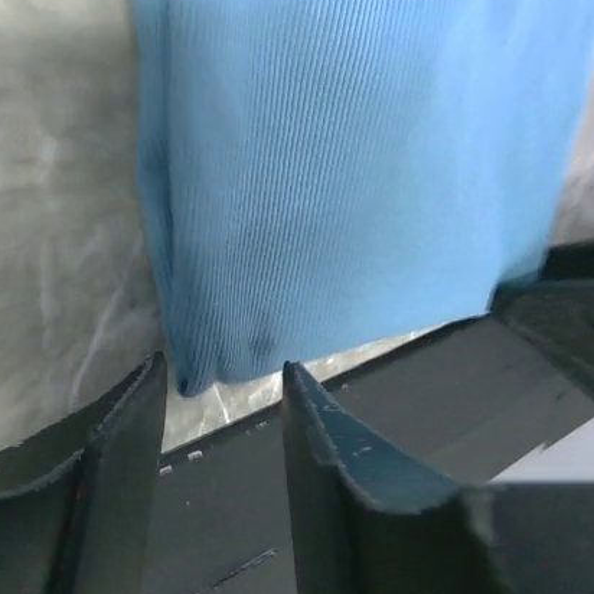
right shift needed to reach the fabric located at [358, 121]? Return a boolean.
True
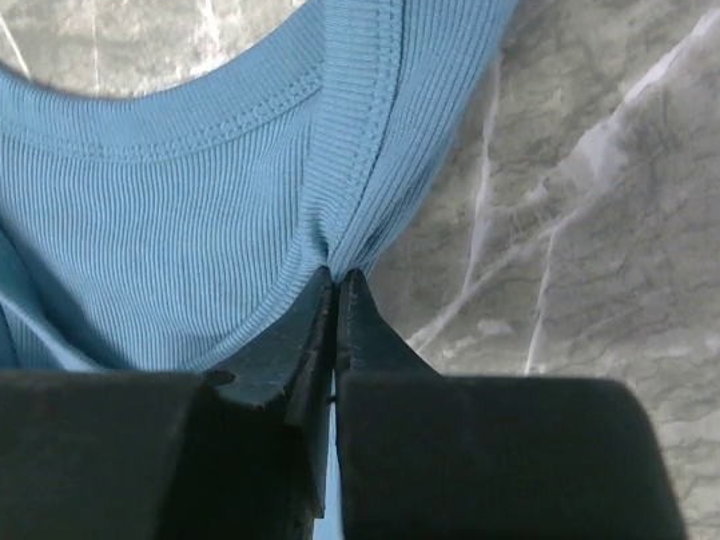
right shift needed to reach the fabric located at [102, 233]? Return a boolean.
False
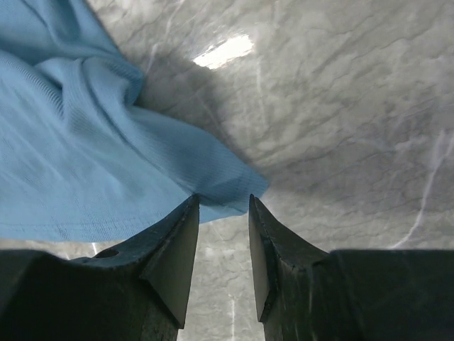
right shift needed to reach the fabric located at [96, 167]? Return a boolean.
False
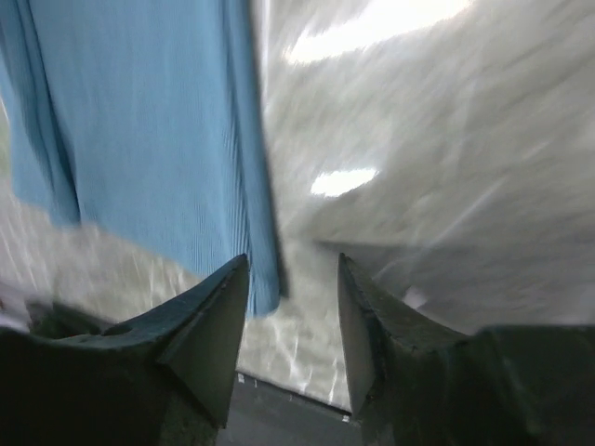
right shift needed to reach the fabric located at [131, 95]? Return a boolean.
False
